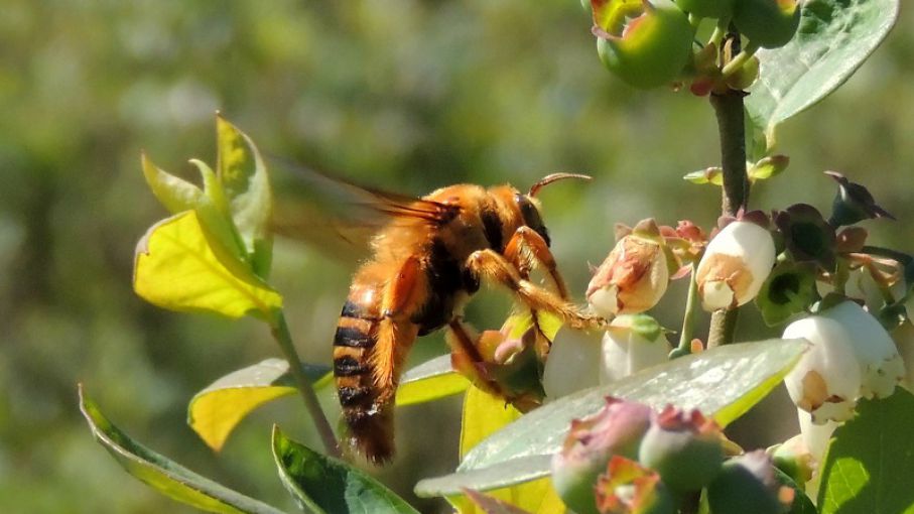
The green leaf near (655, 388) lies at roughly 0.17 m from the camera.
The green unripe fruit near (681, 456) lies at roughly 0.16 m from the camera.
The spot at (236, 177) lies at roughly 0.23 m from the camera.
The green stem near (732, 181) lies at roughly 0.19 m from the camera.
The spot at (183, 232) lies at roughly 0.21 m from the camera.
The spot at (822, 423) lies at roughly 0.19 m from the camera.
